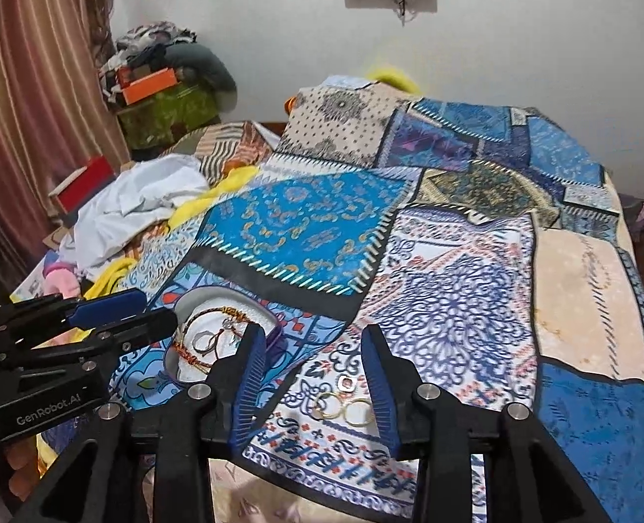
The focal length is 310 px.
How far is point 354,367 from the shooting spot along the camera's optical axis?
19.5 centimetres

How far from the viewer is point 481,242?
0.267 meters

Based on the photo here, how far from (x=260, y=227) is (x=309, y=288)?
10.5 centimetres

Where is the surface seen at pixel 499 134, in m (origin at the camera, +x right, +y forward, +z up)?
(0.434, 0.609, 0.307)

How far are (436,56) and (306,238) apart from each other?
127.9cm

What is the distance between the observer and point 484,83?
1080mm

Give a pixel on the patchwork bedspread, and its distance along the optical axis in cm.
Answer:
[469, 278], 22.7 cm

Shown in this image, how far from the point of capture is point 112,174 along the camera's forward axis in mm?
998

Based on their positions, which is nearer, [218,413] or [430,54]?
[218,413]

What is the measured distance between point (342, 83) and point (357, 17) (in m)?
0.781

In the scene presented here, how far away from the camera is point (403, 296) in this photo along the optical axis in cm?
25.6

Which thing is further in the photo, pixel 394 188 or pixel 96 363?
pixel 394 188

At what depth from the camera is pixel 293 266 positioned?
323mm

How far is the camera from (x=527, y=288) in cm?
22.8

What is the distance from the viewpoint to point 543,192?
1.361 ft

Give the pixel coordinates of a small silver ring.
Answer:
(346, 381)

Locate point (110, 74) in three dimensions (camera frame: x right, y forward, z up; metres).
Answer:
(-1.181, 1.182, 1.062)

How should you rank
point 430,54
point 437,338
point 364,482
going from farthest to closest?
point 430,54
point 437,338
point 364,482

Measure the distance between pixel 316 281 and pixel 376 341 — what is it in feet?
0.664
